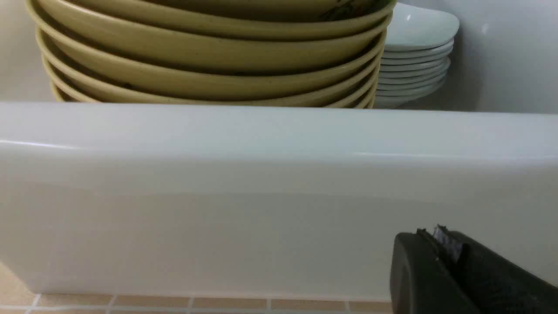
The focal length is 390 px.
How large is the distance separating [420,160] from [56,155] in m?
0.11

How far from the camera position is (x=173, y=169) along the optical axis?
12.4cm

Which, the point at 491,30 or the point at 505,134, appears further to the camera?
the point at 491,30

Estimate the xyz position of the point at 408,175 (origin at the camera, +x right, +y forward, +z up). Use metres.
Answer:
(0.040, 0.125, -0.004)

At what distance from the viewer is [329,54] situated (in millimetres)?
186

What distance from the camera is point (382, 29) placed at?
0.686ft

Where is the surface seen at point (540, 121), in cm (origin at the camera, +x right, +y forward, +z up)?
(8.9, 13.6, 1.4)

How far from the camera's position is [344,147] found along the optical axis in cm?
12.5

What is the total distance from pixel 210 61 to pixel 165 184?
0.06m

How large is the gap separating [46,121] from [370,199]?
113 millimetres

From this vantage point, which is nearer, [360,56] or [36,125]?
[36,125]

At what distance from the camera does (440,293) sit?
86 mm

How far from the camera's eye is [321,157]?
0.12 meters

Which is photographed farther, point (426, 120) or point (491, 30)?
point (491, 30)

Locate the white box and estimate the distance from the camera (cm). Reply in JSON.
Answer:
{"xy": [261, 196], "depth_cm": 13.9}

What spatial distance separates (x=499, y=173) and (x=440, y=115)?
0.03 meters

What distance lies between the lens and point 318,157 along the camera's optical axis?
123mm

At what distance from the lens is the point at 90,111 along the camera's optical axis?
13.5cm
